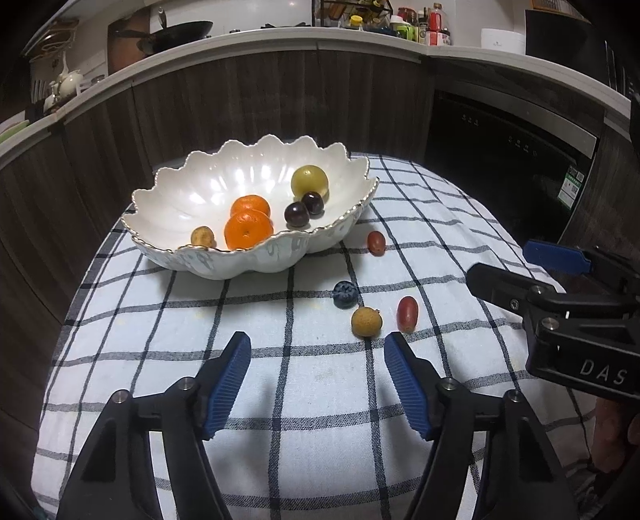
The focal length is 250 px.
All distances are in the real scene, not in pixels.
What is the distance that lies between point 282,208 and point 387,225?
0.427 feet

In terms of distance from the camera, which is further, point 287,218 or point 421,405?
point 287,218

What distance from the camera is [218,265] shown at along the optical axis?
0.537 feet

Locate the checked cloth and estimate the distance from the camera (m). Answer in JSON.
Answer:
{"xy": [280, 420], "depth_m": 0.134}

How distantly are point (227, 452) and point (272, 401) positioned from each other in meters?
0.048

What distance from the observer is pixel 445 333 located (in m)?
0.176

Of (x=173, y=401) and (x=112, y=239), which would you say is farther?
(x=112, y=239)

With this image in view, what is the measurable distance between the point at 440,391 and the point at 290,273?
17.8 centimetres

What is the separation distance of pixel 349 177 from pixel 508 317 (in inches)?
9.31

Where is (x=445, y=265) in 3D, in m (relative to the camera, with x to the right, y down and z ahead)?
(0.133, -0.009, 0.229)

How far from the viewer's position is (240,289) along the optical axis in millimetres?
215

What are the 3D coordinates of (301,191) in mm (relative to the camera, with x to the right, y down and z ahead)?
(-19, -99, 284)

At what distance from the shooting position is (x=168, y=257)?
0.164m

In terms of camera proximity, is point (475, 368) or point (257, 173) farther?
point (257, 173)

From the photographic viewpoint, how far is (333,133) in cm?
71.6

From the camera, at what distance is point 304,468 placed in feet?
0.365

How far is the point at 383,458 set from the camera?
114 millimetres

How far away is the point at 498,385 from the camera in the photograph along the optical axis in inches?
5.35
